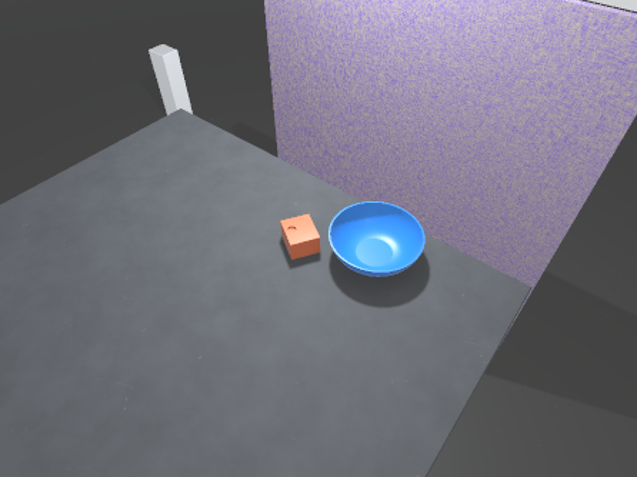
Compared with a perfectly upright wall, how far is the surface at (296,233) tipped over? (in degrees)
86°.

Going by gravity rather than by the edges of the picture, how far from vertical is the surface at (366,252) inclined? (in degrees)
90°.

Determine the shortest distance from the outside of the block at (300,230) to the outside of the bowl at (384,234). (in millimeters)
17 mm.

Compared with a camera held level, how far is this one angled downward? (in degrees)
48°.

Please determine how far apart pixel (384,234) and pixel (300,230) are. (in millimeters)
161 mm.

